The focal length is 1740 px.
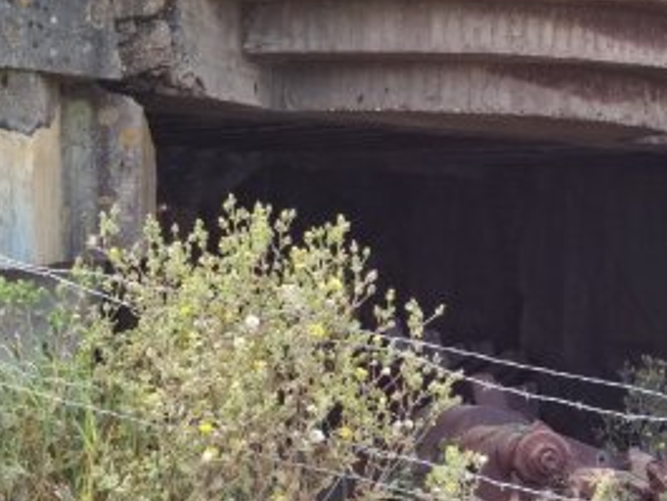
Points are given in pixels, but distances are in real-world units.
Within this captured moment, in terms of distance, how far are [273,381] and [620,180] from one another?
3.89 meters

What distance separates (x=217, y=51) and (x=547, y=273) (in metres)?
2.95

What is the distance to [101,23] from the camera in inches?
148

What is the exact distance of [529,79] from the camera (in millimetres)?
4201

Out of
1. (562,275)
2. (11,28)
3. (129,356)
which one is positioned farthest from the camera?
(562,275)

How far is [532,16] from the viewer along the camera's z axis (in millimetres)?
4012

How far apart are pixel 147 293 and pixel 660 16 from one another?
70.7 inches

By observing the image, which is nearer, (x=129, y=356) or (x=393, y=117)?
(x=129, y=356)

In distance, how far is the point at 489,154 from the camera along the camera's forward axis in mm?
5953

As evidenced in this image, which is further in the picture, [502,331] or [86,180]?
[502,331]

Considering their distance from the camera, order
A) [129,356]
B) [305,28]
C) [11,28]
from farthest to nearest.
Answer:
[305,28]
[11,28]
[129,356]

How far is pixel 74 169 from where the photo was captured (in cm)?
383

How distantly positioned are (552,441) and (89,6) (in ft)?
4.48

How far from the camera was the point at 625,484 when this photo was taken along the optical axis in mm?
4004

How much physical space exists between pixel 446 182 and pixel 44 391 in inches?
163

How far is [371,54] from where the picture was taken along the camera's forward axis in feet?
13.3

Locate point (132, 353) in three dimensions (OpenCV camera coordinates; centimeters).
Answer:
(-32, 17, 287)

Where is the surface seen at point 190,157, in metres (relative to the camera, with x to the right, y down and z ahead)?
(-0.49, -0.32, 5.97)

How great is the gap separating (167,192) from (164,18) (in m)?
2.15

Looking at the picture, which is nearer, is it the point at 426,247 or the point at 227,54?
the point at 227,54

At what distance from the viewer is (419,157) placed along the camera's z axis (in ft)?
20.4

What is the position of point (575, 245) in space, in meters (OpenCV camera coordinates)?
(0.93, -0.02, 6.65)

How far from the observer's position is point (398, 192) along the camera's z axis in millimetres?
6905
